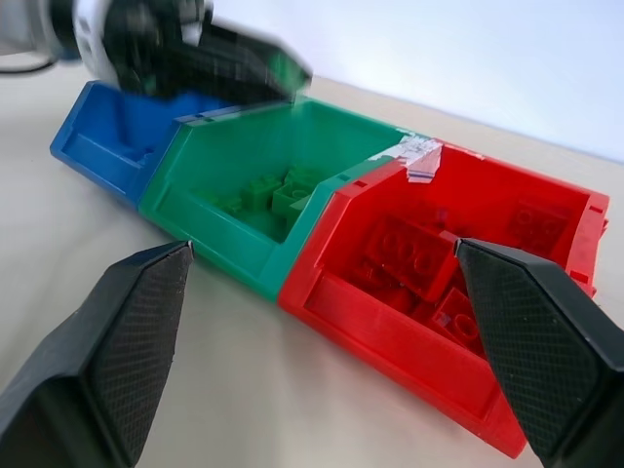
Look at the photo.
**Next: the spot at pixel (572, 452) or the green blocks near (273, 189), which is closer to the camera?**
The spot at pixel (572, 452)

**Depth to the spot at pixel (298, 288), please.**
18.7 cm

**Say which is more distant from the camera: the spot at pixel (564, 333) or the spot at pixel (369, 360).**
The spot at pixel (369, 360)

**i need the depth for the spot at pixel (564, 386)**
6.3 cm

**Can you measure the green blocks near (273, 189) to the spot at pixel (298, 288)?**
12.9 cm

